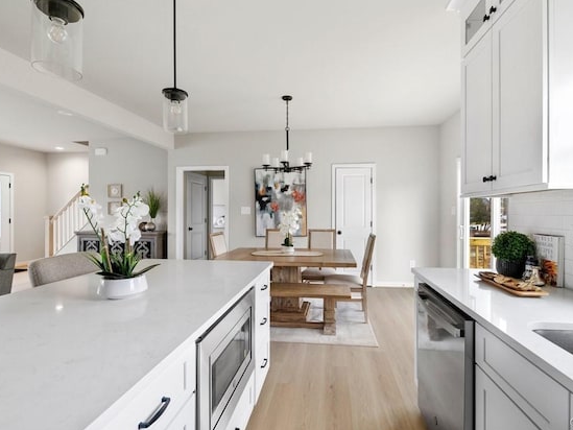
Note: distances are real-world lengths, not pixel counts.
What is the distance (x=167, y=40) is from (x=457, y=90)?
3.04 metres

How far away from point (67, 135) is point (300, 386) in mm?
5941

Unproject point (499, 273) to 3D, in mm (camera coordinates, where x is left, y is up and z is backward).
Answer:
(-1233, -340, -1709)

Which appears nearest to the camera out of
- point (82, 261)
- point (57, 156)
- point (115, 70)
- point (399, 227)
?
point (82, 261)

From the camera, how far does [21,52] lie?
274cm

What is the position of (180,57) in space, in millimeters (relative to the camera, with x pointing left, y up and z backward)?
(952, 1416, -2799)

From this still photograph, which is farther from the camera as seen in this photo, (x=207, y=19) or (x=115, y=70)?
(x=115, y=70)

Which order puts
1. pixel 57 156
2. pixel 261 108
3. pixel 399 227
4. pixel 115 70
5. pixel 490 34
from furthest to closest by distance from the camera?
pixel 57 156, pixel 399 227, pixel 261 108, pixel 115 70, pixel 490 34

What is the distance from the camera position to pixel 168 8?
213 centimetres

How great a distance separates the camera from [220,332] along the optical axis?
1172mm

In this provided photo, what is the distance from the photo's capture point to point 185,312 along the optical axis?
109 cm

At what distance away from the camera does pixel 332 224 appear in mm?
5077

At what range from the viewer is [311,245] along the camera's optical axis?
14.1ft

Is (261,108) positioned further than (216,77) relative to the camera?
Yes

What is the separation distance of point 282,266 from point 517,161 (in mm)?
2404

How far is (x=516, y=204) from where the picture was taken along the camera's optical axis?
1.90 metres

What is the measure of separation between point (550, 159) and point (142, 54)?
306 centimetres

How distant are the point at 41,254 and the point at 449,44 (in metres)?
8.76

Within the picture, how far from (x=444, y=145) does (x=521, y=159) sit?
144 inches

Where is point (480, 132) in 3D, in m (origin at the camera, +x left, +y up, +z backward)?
(-1.11, 0.47, -1.69)

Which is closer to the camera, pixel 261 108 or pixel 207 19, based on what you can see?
pixel 207 19

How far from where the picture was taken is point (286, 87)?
11.2 ft

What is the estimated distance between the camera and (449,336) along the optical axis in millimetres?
1306
